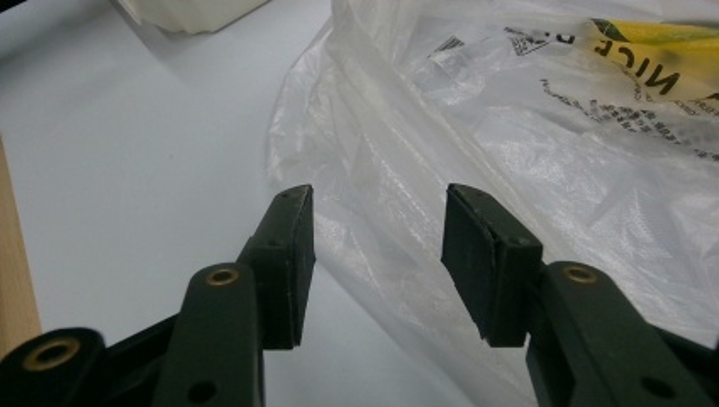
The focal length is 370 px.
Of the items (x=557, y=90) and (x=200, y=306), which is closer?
(x=200, y=306)

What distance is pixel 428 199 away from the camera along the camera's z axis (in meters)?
0.186

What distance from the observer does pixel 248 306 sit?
2.40 inches

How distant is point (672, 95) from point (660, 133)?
0.033m

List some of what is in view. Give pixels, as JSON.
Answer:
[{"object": "clear plastic bag", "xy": [526, 128]}]

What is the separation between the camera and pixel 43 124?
299 millimetres

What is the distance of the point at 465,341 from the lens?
147 mm

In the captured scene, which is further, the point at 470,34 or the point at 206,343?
the point at 470,34

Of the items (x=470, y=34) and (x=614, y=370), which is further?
(x=470, y=34)

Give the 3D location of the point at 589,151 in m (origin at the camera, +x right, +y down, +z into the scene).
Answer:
(0.115, -0.026, 0.183)

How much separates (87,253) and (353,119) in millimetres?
175

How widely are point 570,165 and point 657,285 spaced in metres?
0.065

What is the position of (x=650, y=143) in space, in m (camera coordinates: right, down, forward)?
(0.141, -0.029, 0.177)

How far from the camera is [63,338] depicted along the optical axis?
0.056 m

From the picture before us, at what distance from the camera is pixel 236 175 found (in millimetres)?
223

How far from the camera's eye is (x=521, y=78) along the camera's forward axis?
0.693 ft

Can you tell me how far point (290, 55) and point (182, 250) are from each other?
166 millimetres

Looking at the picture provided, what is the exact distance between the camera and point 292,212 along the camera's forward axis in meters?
0.088
